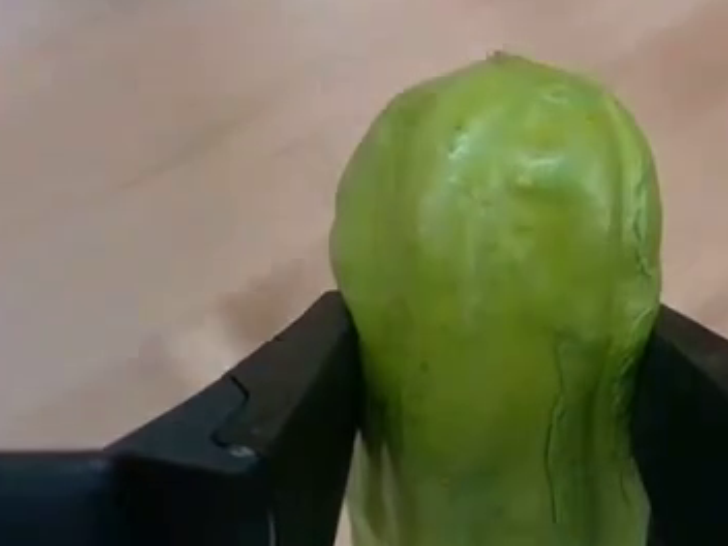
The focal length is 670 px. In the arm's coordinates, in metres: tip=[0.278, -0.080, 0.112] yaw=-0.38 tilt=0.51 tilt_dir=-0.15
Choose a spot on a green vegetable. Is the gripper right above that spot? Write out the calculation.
Green vegetable: pixel (497, 305)
Spot straight below the gripper: (471, 325)
Offset right in the picture ~ -0.010 m, after correcting for the viewing angle (in raw pixels, the point is right of the landing spot)
Offset up in the picture ~ 0.012 m
Picture right, in the arm's axes = (cos(yaw), sin(yaw)) = (cos(-0.38), sin(-0.38)) = (0.929, -0.371)
Picture up, in the arm's axes = (-sin(yaw), cos(yaw)) = (0.371, 0.929)
Move = offset right * picture right + offset up * picture up = -0.010 * (0.929, -0.371) + 0.012 * (0.371, 0.929) = (-0.005, 0.015) m
Goal = tip + move = (0.278, -0.080) + (-0.005, 0.015) = (0.273, -0.065) m
Distance to move = sqrt((-0.005)**2 + 0.015**2) = 0.016 m
Lined up (within 0.02 m)? 0.016 < 0.02, so yes
